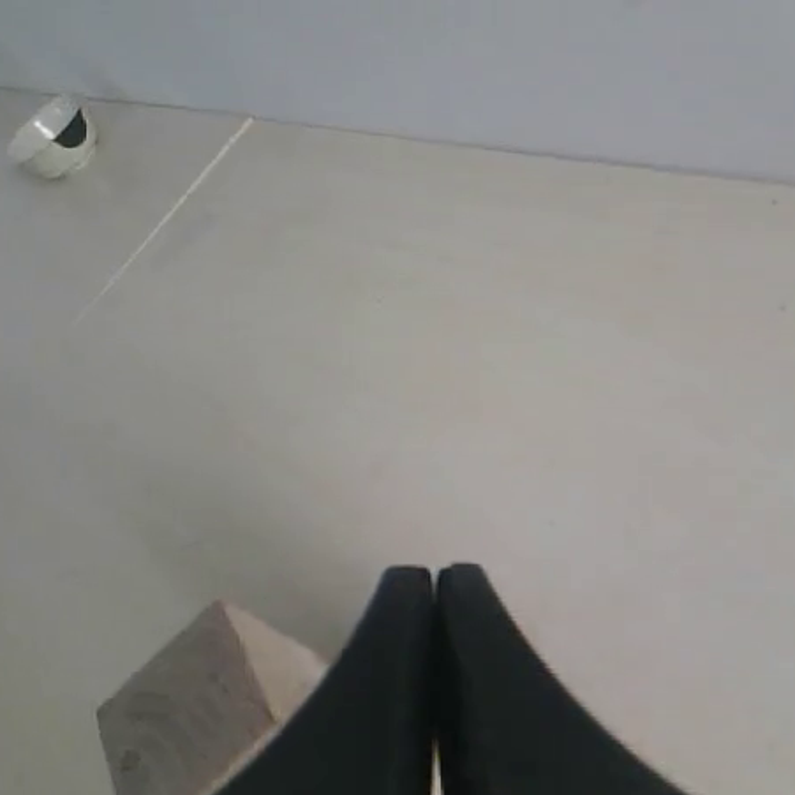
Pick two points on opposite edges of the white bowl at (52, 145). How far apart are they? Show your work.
Real span: about 10.1 cm
Edges: (28, 168), (88, 113)
Span in pixels = sqrt((88 - 28)^2 + (168 - 113)^2) = 81 px
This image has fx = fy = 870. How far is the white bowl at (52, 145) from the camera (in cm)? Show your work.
Depth = focal length * real span / span in pixels = 870 * 10.1 / 81 = 108.5 cm
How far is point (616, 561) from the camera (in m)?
0.413
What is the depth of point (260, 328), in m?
0.685
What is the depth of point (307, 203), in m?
0.759
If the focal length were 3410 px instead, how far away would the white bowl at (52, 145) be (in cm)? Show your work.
Depth = focal length * real span / span in pixels = 3410 * 10.1 / 81 = 425.2 cm
